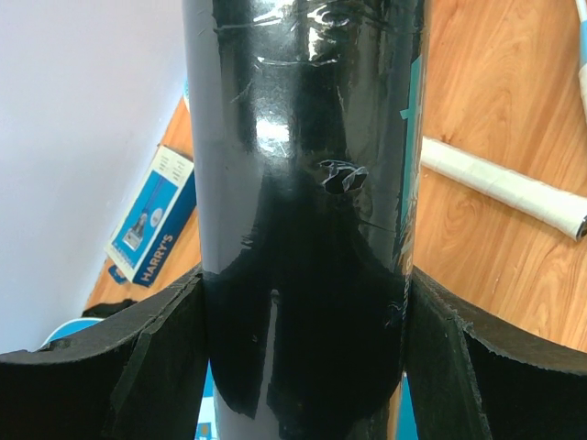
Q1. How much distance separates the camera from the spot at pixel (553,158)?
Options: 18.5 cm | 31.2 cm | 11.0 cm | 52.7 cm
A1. 31.2 cm

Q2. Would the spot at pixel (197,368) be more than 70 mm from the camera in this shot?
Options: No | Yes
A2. Yes

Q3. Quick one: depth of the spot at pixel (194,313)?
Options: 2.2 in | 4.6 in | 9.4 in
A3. 4.6 in

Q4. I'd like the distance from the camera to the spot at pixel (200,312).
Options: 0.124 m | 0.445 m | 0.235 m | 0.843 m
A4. 0.124 m

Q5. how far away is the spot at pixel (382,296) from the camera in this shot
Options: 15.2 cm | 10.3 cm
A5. 10.3 cm

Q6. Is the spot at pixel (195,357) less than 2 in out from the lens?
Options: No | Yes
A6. No

